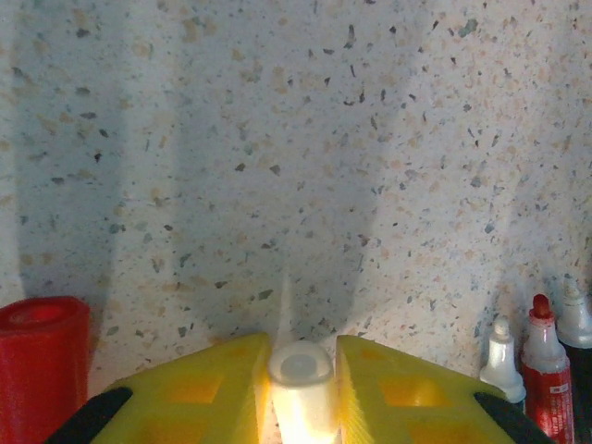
[request] Right or left: which way to slide the gripper toward the red pen cap located at (43, 330)?
[reply] Left.
[request] Looking at this wrist-camera photo, should the end effector go up or down to be pointed right at the red marker located at (546, 363)?
[reply] Down.
[request] Camera view: the red marker located at (546, 363) left or right of the gripper?
[reply] Right.
[request] Self-check: in my camera frame, up or down to aim at the red pen cap located at (43, 330)?
[reply] Up.
